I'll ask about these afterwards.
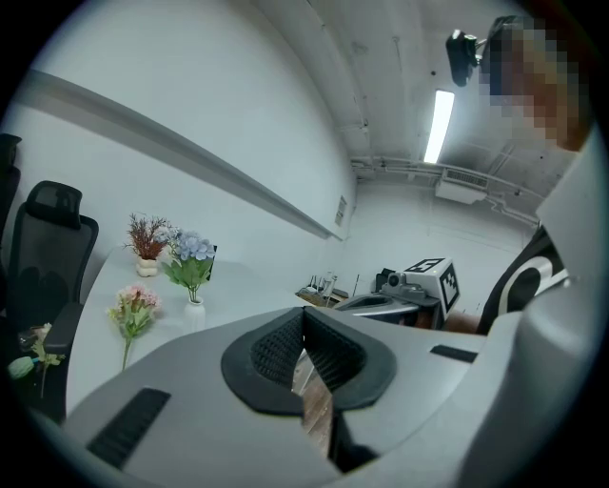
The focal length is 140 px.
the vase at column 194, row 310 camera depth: 0.3 m.
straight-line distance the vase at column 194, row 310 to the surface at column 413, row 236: 3.4 m.
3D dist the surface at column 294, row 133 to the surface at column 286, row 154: 0.3 m.
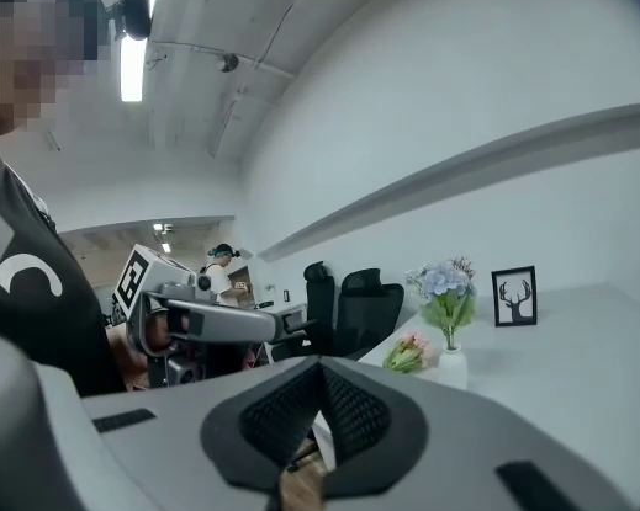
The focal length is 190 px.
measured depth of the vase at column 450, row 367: 0.3 m.
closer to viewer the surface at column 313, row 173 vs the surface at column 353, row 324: The surface at column 353, row 324.
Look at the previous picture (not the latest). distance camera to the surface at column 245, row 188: 1.2 m.
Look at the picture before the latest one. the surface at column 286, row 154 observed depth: 1.3 m.
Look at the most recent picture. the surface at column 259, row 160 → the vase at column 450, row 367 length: 2.7 m.
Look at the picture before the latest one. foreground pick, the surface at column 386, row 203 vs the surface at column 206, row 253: The surface at column 206, row 253.
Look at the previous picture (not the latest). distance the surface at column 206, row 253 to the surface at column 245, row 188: 1.0 m.
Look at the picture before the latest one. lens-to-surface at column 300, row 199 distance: 1.6 m.
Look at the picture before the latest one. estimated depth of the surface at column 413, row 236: 2.5 m.
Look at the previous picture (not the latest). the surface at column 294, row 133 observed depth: 1.3 m.
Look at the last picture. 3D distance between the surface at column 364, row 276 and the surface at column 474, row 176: 0.9 m.
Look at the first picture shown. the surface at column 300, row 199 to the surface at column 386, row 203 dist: 2.3 m.
